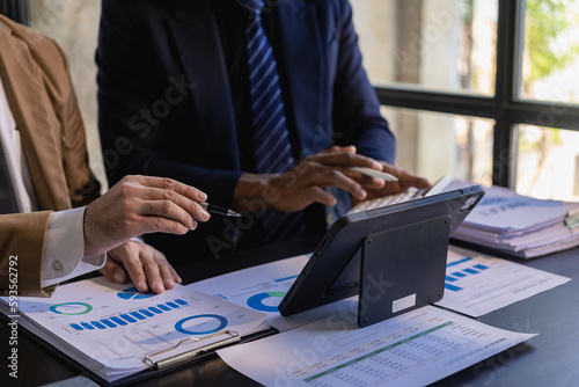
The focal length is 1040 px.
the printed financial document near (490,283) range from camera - 134 centimeters
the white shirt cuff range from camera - 119 centimeters
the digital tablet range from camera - 118 centimeters
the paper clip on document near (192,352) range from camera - 111 centimeters
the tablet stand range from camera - 120 centimeters
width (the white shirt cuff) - 7 centimeters
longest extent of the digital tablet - 27 centimeters
